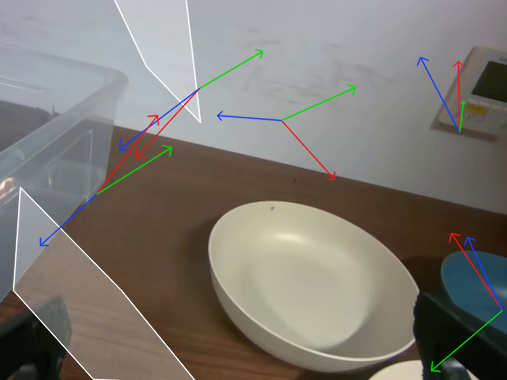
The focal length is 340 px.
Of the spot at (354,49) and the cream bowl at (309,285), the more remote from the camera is the spot at (354,49).
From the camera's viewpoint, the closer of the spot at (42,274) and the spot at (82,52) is the spot at (42,274).
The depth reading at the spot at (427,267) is 45.7 cm.
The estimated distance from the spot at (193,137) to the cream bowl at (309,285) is 35.8 cm.
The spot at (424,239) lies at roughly 51.7 cm from the camera.
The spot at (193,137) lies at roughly 61.6 cm from the camera.
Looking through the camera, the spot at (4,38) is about 52.6 cm away.
